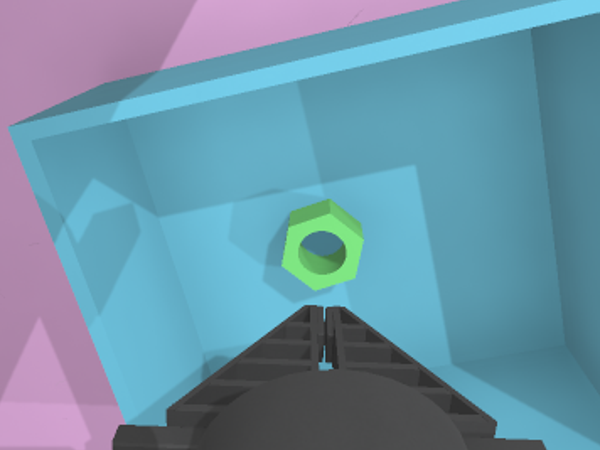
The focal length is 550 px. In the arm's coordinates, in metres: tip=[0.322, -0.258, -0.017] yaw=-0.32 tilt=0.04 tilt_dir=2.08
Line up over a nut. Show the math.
Nut: pixel (329, 263)
Spot straight below the gripper: (323, 225)
Error right in the image ~ 0.003 m
Error up in the image ~ -0.015 m
Image right, in the arm's axes = (cos(yaw), sin(yaw)) = (cos(-0.32), sin(-0.32)) = (0.949, -0.315)
Image up, in the arm's axes = (-sin(yaw), cos(yaw)) = (0.315, 0.949)
Move = error right * image right + error up * image up = 0.003 * (0.949, -0.315) + (-0.015) * (0.315, 0.949) = (-0.002, -0.015) m
Target = tip + move = (0.322, -0.258) + (-0.002, -0.015) = (0.320, -0.273) m
Length of the move = sqrt((-0.002)**2 + (-0.015)**2) = 0.015 m
Already lined up (within 0.02 m)? 0.015 < 0.02, so yes
